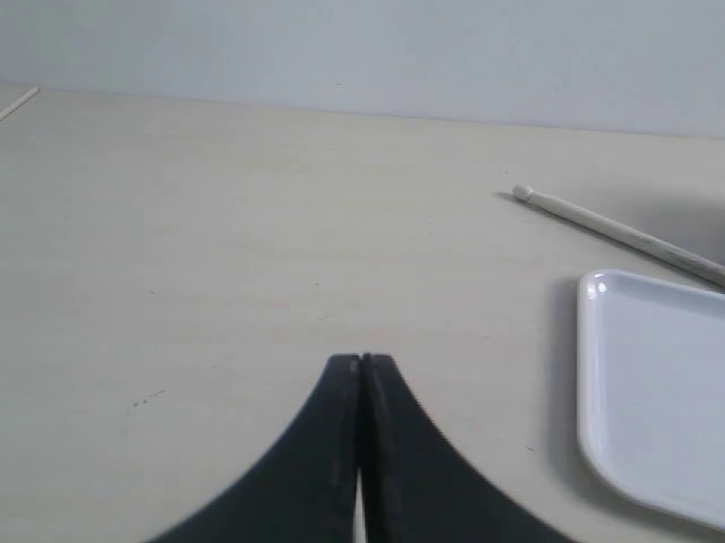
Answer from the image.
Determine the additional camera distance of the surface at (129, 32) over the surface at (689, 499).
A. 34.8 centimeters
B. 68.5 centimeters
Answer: A
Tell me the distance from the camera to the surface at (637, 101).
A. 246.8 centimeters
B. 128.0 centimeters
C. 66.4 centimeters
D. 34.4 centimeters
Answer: C
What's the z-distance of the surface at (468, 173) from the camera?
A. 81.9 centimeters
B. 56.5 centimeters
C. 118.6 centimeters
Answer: B
